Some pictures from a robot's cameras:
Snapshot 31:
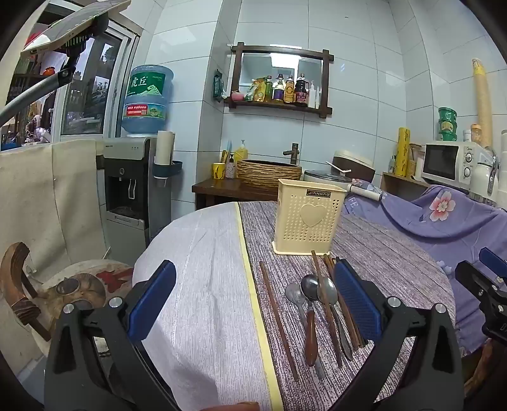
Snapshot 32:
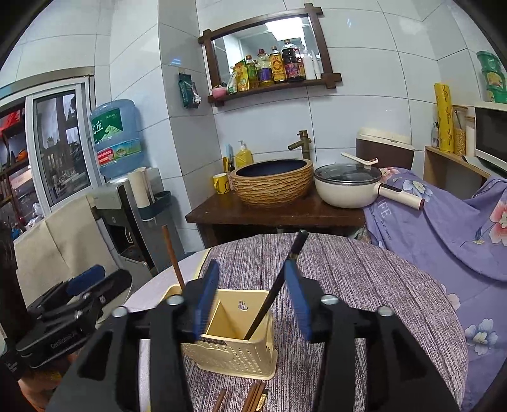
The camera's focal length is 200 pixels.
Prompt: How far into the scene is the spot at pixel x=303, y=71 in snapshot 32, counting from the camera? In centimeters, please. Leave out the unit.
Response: 75.4

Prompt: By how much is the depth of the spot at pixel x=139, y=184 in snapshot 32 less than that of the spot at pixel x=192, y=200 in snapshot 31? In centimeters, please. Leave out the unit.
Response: 37.9

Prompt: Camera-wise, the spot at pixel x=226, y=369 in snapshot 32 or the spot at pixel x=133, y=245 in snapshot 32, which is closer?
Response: spot at pixel x=226, y=369 in snapshot 32

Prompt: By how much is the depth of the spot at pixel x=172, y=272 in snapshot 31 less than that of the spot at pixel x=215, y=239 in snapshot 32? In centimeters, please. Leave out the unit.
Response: 83.4

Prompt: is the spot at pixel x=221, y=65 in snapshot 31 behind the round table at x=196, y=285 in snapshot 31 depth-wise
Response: yes

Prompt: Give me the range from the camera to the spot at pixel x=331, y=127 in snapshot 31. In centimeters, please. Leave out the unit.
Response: 126.7

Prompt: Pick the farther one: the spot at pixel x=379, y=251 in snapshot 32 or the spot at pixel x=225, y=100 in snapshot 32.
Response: spot at pixel x=225, y=100 in snapshot 32

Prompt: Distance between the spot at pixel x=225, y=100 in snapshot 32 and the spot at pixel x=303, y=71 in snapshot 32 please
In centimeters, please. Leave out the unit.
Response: 48.3

